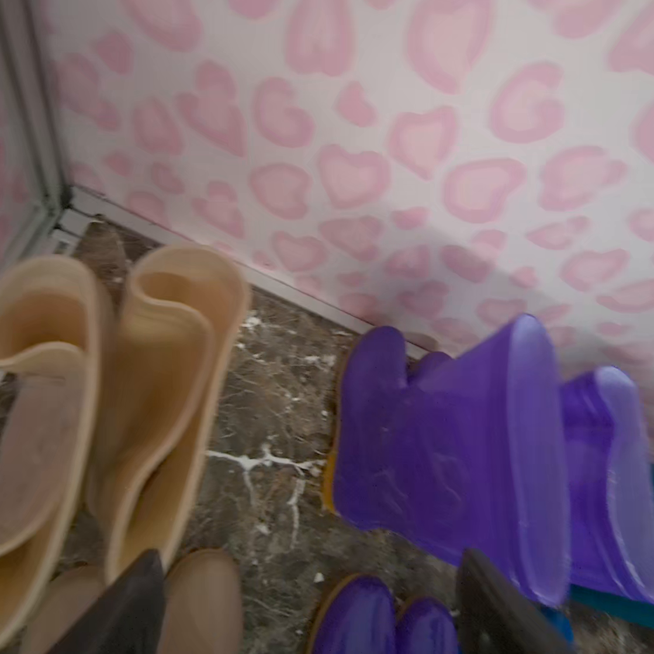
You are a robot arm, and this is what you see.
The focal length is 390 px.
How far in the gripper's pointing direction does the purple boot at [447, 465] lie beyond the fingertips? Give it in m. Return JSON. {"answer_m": 0.158}
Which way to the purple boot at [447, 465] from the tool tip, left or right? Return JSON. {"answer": "right"}
